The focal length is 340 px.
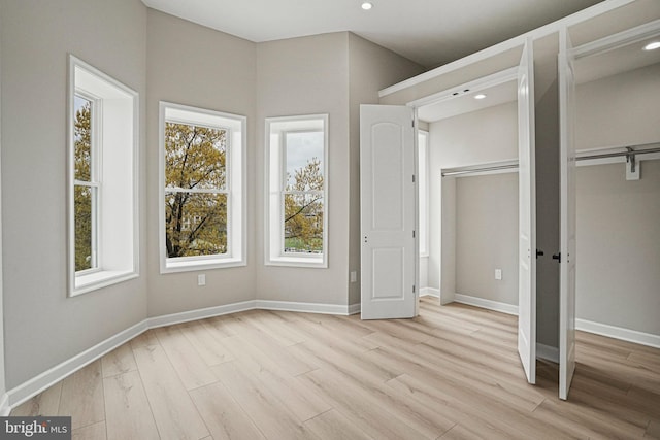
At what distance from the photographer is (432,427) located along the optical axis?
71.6 inches

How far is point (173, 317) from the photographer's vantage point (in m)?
3.54

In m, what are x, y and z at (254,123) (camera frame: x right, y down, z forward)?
(-0.91, -1.16, 4.05)

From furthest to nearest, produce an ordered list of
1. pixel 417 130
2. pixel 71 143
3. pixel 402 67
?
pixel 402 67 > pixel 417 130 > pixel 71 143

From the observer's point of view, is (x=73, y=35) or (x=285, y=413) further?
(x=73, y=35)

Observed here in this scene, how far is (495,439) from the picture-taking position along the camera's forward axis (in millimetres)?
1709

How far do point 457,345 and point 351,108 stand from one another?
2.67 meters

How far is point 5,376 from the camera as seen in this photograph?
2002mm

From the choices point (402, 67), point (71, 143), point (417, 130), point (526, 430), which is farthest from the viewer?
point (402, 67)

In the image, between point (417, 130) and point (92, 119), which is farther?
point (417, 130)

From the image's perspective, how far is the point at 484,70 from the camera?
3.05 metres

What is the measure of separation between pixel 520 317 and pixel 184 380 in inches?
100.0

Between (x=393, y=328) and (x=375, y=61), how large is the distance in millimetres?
3089

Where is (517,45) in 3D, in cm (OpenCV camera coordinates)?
(155, -144, 279)

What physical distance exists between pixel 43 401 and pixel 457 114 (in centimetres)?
487

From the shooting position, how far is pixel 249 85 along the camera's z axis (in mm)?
4004

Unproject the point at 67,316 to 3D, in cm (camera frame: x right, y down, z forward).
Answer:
(-190, 70, 245)

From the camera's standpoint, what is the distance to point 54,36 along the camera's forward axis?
2.32m

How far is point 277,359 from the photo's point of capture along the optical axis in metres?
2.69

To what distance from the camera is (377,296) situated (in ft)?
12.1

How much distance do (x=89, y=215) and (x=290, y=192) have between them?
6.65 ft

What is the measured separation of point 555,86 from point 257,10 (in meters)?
2.79

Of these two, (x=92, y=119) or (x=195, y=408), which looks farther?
(x=92, y=119)
